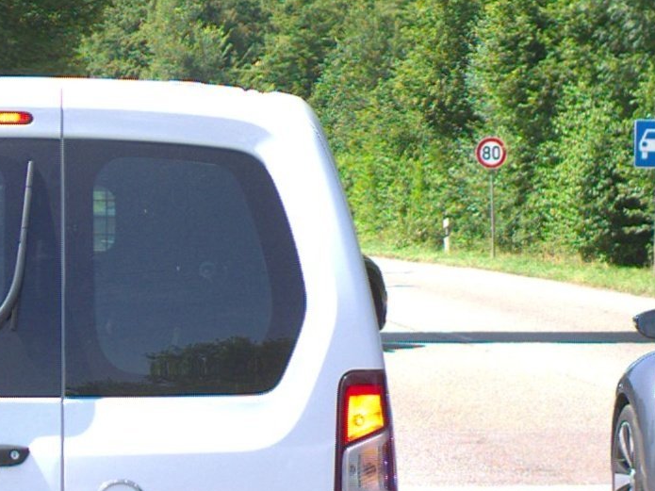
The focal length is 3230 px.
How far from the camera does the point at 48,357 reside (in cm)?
661

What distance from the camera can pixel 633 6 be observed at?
5991 centimetres

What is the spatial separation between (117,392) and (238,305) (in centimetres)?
35

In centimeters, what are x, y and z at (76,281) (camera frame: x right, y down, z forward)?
(-52, 7, 662)

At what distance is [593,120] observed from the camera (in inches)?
2713

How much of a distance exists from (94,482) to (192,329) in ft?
1.27

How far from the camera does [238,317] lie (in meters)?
6.73

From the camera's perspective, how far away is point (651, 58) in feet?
204

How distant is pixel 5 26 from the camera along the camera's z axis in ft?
158

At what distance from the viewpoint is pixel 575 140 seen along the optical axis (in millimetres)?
71132

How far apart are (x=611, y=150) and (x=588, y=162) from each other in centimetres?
302

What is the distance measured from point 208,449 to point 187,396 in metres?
0.12

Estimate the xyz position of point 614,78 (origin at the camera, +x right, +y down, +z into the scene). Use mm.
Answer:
(6053, -3501, 69019)

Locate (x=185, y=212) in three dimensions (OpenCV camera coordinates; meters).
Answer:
(-0.36, -0.08, 8.22)

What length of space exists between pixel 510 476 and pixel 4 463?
12635mm

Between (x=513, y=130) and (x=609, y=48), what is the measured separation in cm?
1154

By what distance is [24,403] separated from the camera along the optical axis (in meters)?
6.62

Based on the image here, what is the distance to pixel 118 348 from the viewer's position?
661 centimetres
